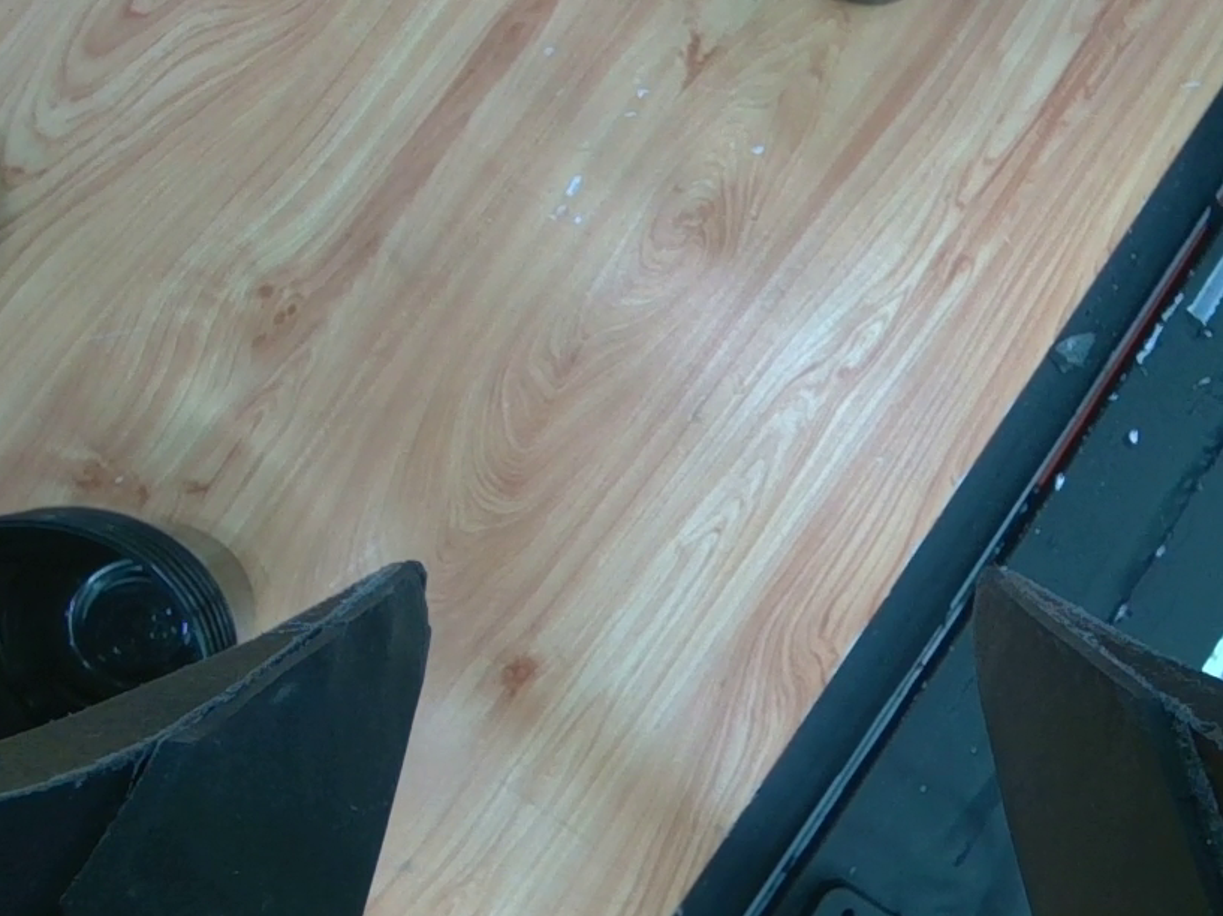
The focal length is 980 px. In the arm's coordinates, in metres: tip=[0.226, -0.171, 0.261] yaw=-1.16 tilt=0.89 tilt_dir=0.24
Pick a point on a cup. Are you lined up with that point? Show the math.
Cup: pixel (41, 608)
Spot straight below the gripper: (572, 515)
Offset right in the picture ≈ -0.177 m
Offset up in the picture ≈ -0.029 m
Picture right, in the arm's axes = (cos(yaw), sin(yaw)) = (cos(-1.16), sin(-1.16)) = (0.399, -0.917)
Picture up, in the arm's axes = (-sin(yaw), cos(yaw)) = (0.917, 0.399)
Move = offset right × picture right + offset up × picture up = -0.177 × (0.399, -0.917) + (-0.029) × (0.917, 0.399) = (-0.097, 0.151) m
Target = tip + move = (0.226, -0.171) + (-0.097, 0.151) = (0.129, -0.020) m
Length of the move = √((-0.097)² + 0.151²) = 0.179 m
Lined up (within 0.02 m)? 0.179 ≥ 0.02, so no
